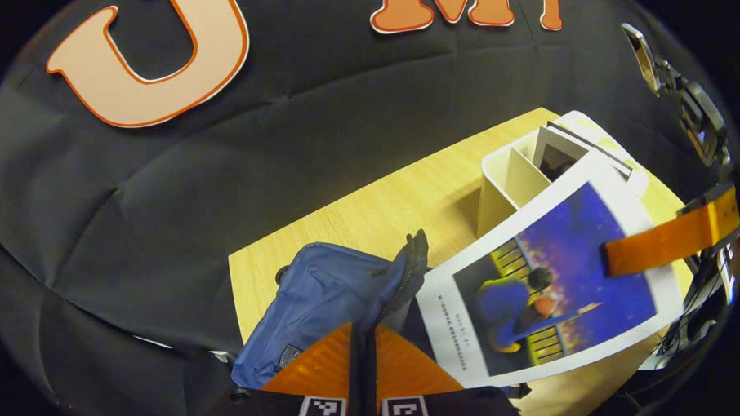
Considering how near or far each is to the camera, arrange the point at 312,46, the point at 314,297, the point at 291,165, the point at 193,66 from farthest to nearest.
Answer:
the point at 291,165
the point at 314,297
the point at 312,46
the point at 193,66

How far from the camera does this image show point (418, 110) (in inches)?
19.94

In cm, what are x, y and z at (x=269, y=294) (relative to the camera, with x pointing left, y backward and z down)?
(21.3, -50.1, 20.9)

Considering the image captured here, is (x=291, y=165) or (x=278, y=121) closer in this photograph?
(x=278, y=121)

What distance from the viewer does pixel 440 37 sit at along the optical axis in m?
0.368

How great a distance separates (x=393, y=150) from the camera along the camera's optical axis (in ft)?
1.907

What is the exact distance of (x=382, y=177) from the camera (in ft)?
2.114

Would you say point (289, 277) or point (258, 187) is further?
point (258, 187)

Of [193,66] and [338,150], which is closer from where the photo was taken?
[193,66]

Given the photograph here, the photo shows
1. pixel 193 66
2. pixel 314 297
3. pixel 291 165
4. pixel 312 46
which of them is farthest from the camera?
pixel 291 165

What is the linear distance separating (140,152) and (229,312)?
1.585 feet

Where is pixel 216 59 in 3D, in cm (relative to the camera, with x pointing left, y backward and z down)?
(20.2, -25.3, -23.5)

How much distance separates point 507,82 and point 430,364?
0.715 meters

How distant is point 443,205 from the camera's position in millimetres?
563

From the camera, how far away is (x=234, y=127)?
0.366 metres

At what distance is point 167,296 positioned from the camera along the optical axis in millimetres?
443

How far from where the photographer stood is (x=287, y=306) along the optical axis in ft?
1.206

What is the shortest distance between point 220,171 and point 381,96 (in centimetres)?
33.2

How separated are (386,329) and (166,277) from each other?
59.1cm

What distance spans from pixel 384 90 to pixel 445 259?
0.374m

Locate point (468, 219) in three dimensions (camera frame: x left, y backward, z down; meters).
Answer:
(-0.208, -0.523, 0.026)

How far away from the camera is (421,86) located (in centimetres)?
45.6

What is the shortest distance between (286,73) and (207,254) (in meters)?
0.498
